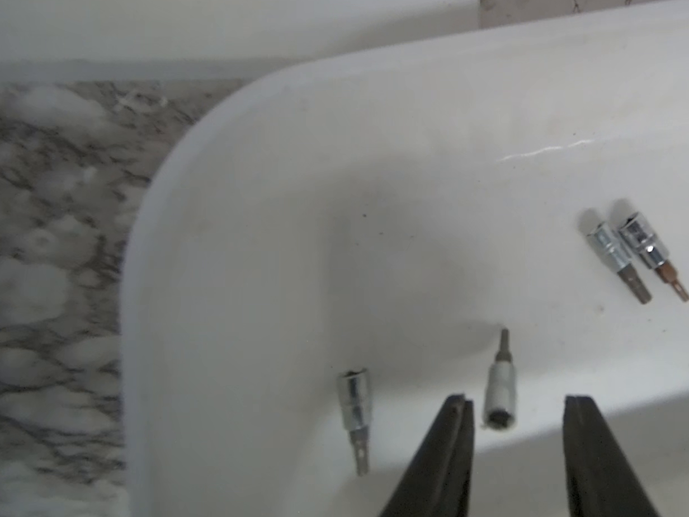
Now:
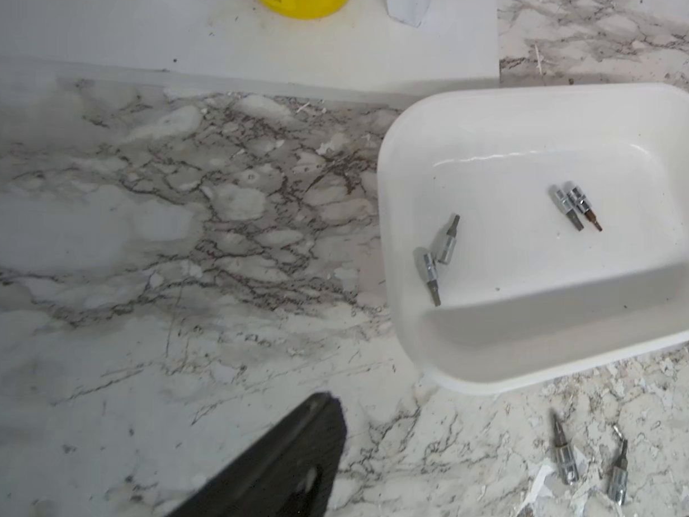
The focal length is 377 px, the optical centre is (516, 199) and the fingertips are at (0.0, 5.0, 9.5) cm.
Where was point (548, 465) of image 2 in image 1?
out of view
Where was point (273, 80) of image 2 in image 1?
[50, 57]
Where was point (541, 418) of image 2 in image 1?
out of view
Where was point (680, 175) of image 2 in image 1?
out of view
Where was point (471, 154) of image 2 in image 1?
[428, 166]
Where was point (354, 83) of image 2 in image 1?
[201, 45]
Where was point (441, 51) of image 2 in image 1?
out of view
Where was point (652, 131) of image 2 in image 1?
out of view
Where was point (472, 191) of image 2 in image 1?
[436, 236]
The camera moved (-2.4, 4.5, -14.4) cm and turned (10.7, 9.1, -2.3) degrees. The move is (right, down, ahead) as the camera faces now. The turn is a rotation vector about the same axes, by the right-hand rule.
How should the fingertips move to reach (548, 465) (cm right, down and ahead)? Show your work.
Match in image 1: out of view, so can't triangulate
Estimated depth ≈ 24.4 cm
Right of the camera ≈ 2.1 cm
Down from the camera ≈ 16.1 cm
Offset = (right, down, depth) - fingertips = (2.1, 16.1, 24.4) - (0.0, 5.0, 9.5) = (2.1, 11.1, 14.9) cm
Between the fingers? no
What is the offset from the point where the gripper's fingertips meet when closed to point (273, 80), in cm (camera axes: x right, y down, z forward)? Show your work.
Match in image 1: (50, 57)
Lens distortion: small
Corrected for the turn = (50, 57) rotated by (-10.7, -9.1, 2.3) degrees = (-91, 86)
Shift in x = -91 - 273 = -364 px
Pixels from centre = -91 - 516 = -607 px
Depth = (focal length × move right - pixels from centre × move ahead) / shift = (377 × (-2.4) - (-607) × (-14.4)) / (-364) = (-904.8 - 8740.8) / (-364) = -9645.6 / (-364) = 26.5 cm
Right of the camera ≈ -17.2 cm
Down from the camera ≈ -7.9 cm
Offset = (right, down, depth) - fingertips = (-17.2, -7.9, 26.5) - (0.0, 5.0, 9.5) = (-17.2, -12.9, 17.0) cm
Between the fingers? no
